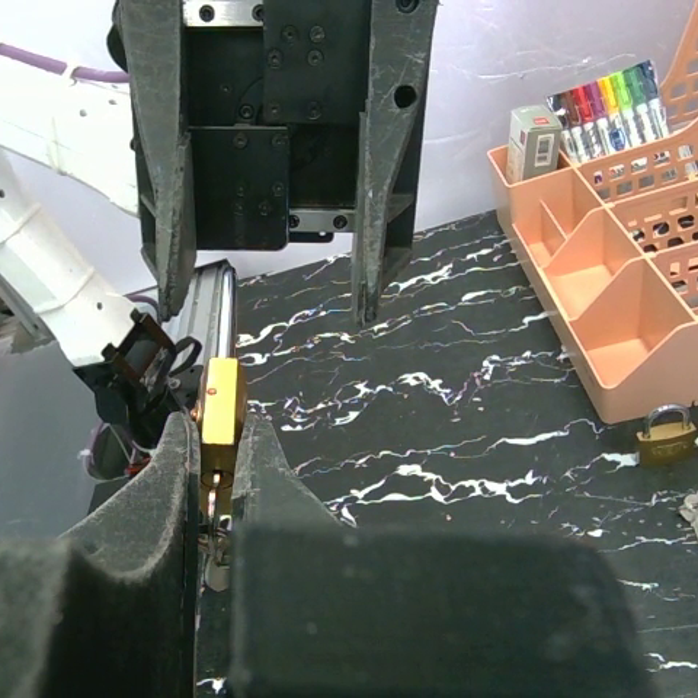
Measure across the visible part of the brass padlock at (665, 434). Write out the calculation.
Real size ≈ 3.8 cm
Edge pixels: (639, 434), (697, 434)
Size in the image = 697 - 639 = 58 px
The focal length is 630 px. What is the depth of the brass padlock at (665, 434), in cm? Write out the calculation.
Distance = focal length × real size / size in the image = 630 × 3.8 / 58 = 41.3 cm
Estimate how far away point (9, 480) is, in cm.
71.9
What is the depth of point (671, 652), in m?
0.371
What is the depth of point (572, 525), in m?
0.447
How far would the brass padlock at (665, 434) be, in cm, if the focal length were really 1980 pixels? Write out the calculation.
Distance = focal length × real size / size in the image = 1980 × 3.8 / 58 = 129.7 cm
